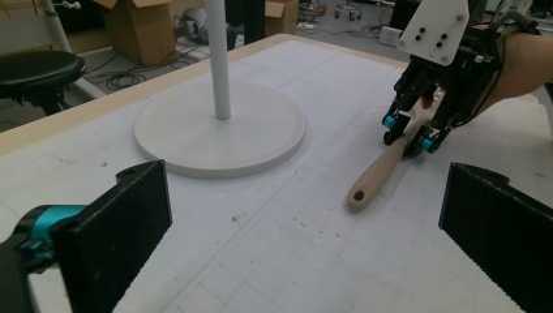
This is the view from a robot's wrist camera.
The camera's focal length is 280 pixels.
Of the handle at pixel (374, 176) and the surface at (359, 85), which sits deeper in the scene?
The surface at (359, 85) is more distant.

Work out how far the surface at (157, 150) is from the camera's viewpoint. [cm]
I'd estimate 30.0 centimeters.

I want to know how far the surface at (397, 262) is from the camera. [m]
That's 0.224 meters.

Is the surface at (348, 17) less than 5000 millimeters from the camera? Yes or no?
yes

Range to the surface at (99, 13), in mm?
Around 2152 millimeters.

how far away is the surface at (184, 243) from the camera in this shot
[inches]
Maybe 8.9 inches.

